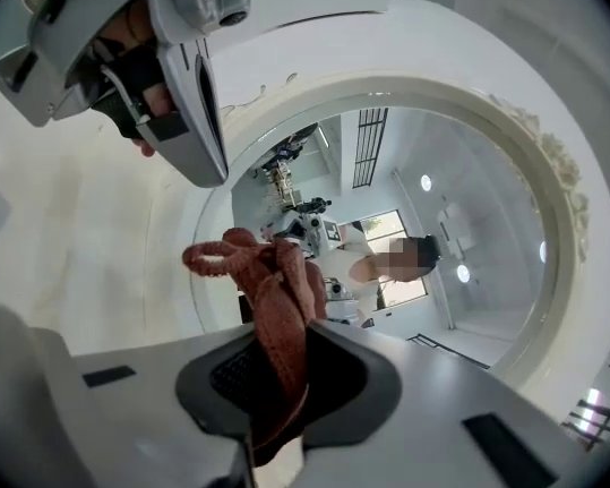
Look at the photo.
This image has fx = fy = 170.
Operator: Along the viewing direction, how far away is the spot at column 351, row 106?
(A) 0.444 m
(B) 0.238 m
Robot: B
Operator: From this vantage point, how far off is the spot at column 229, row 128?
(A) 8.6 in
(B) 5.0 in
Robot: A
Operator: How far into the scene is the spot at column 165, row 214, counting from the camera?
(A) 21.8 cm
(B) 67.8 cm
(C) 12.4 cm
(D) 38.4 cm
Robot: A
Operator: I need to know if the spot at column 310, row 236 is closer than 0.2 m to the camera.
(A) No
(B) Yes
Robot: A
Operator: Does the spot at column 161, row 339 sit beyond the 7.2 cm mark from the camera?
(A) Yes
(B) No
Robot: A
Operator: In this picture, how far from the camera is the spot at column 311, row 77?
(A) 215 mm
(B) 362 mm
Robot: A
